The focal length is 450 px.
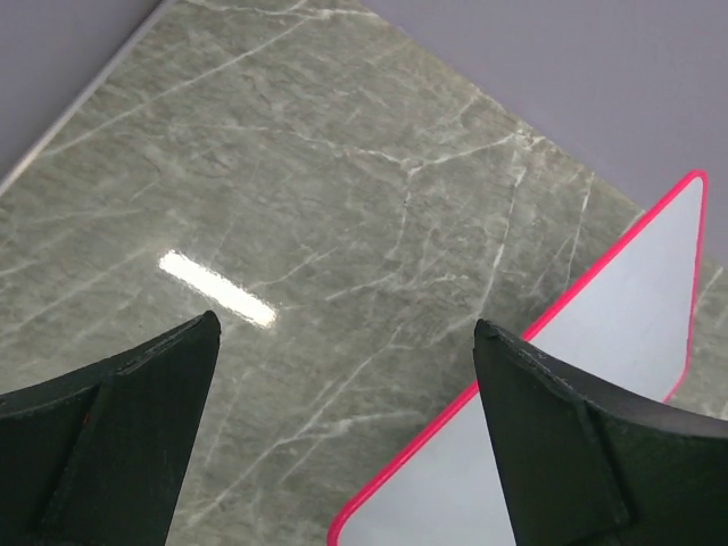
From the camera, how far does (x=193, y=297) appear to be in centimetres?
43.7

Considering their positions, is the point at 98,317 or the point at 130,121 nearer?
the point at 98,317

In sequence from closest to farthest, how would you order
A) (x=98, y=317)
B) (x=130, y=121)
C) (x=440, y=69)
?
(x=98, y=317), (x=130, y=121), (x=440, y=69)

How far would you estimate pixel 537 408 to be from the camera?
9.5 cm

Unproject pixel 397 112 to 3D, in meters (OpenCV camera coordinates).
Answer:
(0.042, -0.196, 0.531)

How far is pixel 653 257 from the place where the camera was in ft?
1.222

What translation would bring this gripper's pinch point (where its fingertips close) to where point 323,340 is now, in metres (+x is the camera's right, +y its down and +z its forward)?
(-0.034, 0.050, 0.314)

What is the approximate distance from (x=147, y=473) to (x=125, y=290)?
0.366 m

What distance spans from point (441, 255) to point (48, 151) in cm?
41.6

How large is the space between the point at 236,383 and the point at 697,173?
1.483ft

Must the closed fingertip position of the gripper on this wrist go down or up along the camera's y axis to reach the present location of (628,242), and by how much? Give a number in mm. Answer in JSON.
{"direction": "up", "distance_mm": 43}

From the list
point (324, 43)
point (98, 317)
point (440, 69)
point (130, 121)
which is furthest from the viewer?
point (440, 69)

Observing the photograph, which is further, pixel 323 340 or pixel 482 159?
pixel 482 159

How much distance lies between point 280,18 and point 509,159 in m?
0.323

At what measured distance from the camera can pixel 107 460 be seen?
3.41 inches

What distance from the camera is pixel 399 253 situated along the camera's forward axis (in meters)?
0.502

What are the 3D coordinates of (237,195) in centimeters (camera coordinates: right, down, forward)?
(-13.1, -8.5, 46.5)

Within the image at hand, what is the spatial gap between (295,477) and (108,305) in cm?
24.3

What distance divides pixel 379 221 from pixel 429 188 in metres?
0.077

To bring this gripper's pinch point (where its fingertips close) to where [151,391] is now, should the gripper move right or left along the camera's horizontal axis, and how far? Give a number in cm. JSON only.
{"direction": "left", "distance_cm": 4.4}

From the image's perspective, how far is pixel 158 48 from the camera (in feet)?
1.539

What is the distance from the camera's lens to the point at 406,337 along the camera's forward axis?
488 millimetres

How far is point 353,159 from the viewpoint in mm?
506

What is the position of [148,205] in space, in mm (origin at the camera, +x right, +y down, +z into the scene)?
(-213, -70, 440)

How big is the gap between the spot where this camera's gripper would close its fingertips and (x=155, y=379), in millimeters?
62

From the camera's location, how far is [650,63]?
0.442 meters
